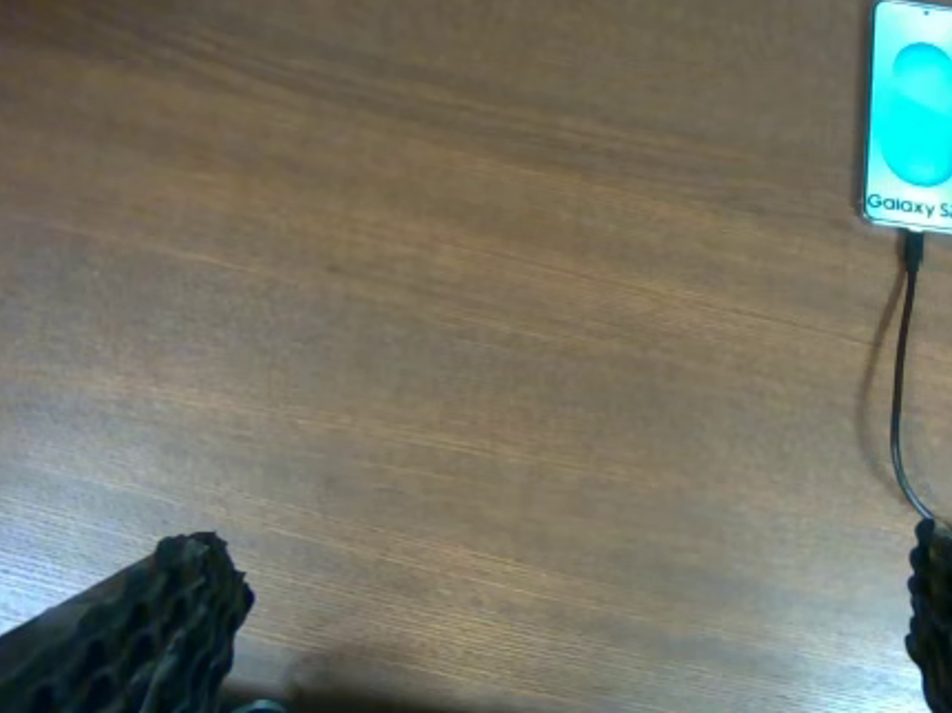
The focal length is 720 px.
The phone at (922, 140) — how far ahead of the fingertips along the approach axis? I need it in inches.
Around 14.6 inches

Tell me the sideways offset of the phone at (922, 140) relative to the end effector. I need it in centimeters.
Right by 20.8 centimeters

